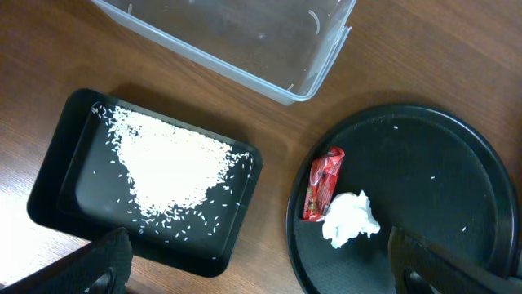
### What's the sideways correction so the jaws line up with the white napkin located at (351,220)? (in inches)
5.0 inches to the right

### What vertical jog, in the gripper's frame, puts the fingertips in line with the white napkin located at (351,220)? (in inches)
7.3 inches down

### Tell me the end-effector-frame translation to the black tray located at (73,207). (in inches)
10.5 inches to the left, then 6.6 inches down, then 8.9 inches forward

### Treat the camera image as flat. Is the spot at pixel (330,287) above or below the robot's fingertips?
below

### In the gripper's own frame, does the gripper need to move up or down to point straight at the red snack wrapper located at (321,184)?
down

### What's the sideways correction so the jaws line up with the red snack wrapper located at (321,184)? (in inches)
3.3 inches to the right

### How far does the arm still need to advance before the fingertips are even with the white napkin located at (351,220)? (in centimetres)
approx. 21.9 centimetres

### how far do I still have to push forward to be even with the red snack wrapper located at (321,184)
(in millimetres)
approx. 243 millimetres

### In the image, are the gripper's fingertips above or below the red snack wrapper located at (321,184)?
below

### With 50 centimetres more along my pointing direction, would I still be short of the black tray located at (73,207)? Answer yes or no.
no

